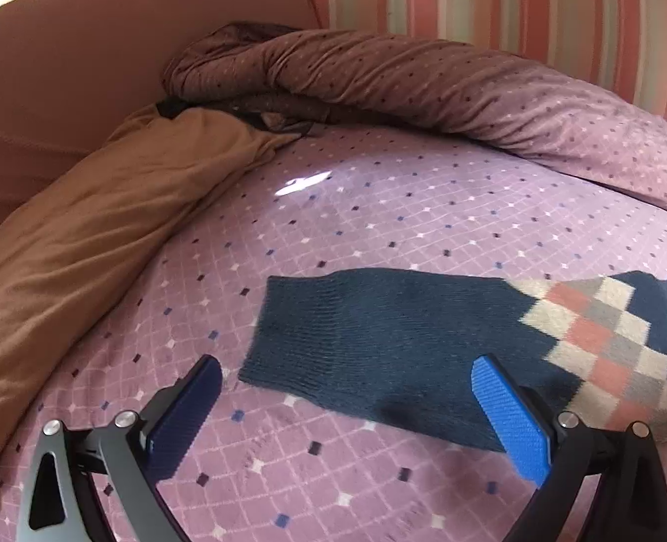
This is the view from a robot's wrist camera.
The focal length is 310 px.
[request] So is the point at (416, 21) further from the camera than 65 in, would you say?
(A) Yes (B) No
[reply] (B) No
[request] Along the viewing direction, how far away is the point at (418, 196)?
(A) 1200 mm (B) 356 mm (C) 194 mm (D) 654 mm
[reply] (B) 356 mm
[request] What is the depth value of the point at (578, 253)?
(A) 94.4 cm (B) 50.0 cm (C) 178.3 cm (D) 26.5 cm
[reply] (D) 26.5 cm
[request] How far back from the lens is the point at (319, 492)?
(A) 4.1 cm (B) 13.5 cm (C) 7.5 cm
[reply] (B) 13.5 cm
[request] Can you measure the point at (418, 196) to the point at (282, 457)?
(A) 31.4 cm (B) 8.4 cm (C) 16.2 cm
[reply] (A) 31.4 cm
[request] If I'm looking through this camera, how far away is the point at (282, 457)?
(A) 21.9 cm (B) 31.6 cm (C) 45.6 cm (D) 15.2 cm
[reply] (D) 15.2 cm
